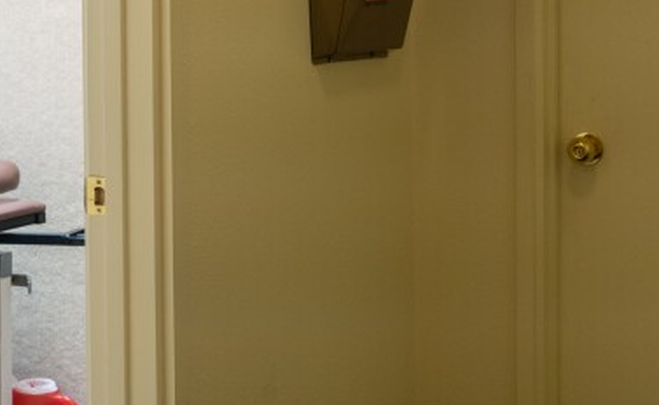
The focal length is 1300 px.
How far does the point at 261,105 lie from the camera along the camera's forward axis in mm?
2166

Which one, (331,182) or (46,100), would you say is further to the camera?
(46,100)

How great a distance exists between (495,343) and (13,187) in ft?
3.86

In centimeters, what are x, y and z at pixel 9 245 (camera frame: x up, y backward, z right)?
(-12, -340, -85)

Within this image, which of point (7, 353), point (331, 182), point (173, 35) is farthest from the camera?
point (7, 353)

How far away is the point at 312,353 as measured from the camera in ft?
7.85

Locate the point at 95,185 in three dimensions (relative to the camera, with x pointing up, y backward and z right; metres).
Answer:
(0.02, -1.94, -0.35)

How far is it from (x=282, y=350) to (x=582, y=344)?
0.80 meters

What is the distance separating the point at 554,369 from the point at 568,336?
75mm

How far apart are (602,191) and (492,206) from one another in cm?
22

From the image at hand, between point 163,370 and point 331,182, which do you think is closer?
point 163,370

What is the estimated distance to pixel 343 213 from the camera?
250cm

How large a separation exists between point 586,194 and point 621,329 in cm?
28

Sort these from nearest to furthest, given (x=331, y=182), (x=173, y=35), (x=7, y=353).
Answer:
1. (x=173, y=35)
2. (x=331, y=182)
3. (x=7, y=353)

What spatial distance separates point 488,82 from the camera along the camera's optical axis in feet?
9.14

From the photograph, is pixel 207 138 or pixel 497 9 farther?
pixel 497 9

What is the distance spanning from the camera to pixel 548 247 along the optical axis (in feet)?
9.08

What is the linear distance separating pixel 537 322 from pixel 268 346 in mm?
749

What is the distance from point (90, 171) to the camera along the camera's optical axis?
195 centimetres

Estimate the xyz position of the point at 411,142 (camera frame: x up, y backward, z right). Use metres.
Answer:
(0.13, -2.87, 0.18)

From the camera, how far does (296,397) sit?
2341 mm

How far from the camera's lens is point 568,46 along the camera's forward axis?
2758mm

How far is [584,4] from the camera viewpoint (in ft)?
8.98
